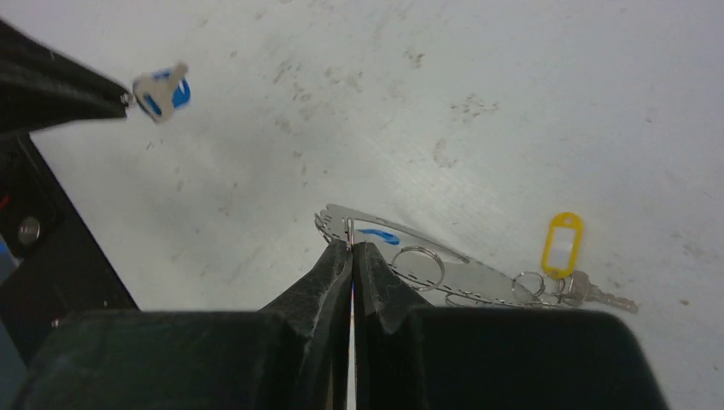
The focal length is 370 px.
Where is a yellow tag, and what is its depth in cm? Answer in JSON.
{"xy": [566, 224], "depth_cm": 27.7}
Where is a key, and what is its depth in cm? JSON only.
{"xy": [586, 292], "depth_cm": 26.6}
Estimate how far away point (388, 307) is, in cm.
8.1
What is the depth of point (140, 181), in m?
0.381
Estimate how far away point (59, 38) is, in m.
0.449
